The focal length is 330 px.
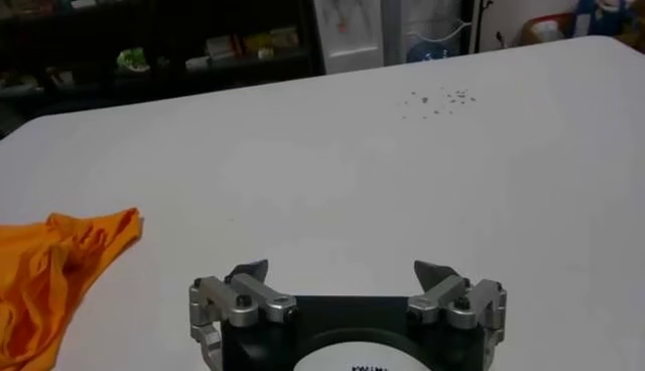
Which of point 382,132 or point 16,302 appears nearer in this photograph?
point 16,302

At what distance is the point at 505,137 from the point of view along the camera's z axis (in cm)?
41.6

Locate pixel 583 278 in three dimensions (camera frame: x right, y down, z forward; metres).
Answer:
(0.209, 0.075, 0.266)

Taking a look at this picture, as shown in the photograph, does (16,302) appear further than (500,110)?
No

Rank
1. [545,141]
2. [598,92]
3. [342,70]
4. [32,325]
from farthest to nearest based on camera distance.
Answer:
1. [342,70]
2. [598,92]
3. [545,141]
4. [32,325]

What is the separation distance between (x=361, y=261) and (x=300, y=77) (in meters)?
1.866

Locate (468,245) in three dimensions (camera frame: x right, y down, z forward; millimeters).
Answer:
(133, 55, 308)

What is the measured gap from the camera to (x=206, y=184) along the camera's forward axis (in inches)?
17.71

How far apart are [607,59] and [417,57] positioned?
127.0 cm

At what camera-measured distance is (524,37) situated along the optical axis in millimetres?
1831

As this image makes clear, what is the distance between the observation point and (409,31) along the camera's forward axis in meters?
1.847

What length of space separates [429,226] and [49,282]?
0.397m

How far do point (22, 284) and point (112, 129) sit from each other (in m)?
0.384

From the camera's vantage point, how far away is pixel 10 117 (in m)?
2.194

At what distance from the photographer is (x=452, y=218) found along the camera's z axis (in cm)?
33.6

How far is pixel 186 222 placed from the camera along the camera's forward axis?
15.75 inches

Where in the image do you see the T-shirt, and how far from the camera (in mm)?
[60,267], 351 mm

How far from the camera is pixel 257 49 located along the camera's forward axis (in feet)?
6.070
